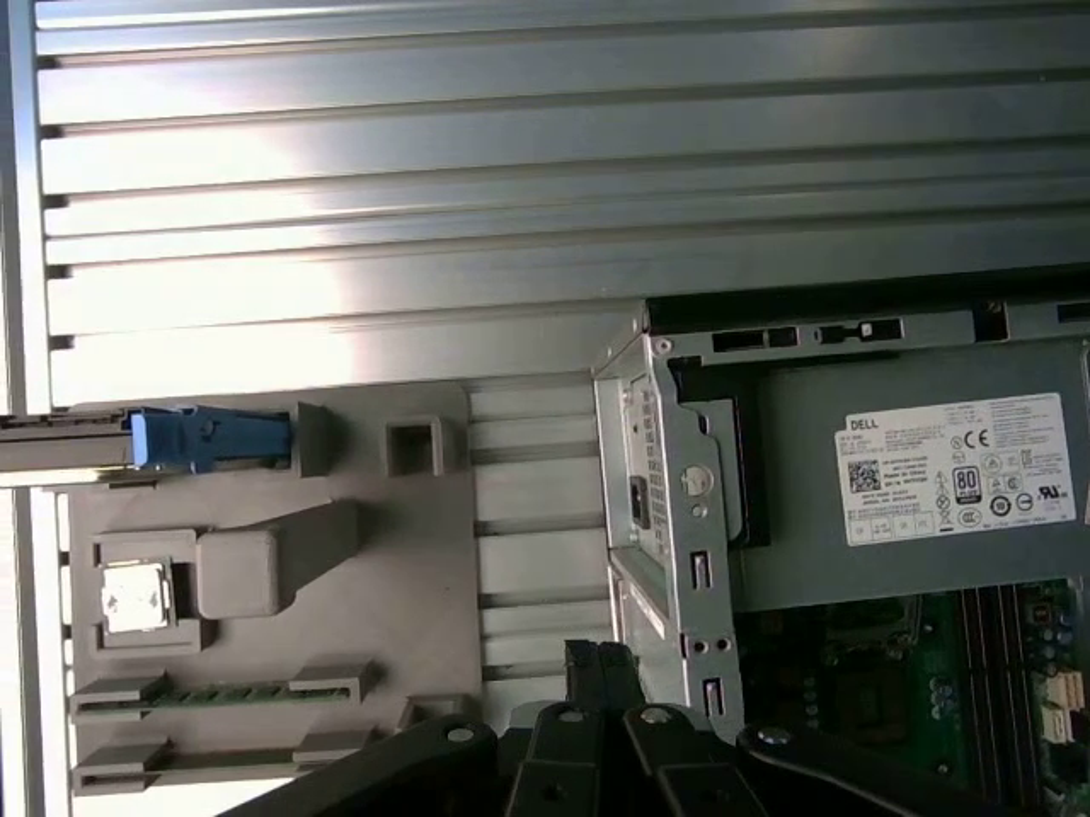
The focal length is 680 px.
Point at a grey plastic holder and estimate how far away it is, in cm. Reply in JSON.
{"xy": [390, 581], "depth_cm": 36.4}
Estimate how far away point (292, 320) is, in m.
0.374
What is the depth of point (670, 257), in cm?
37.8
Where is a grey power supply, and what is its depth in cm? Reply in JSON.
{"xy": [922, 526], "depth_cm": 21.8}
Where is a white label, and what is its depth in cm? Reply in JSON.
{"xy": [961, 468], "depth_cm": 21.9}
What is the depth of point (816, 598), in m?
0.217
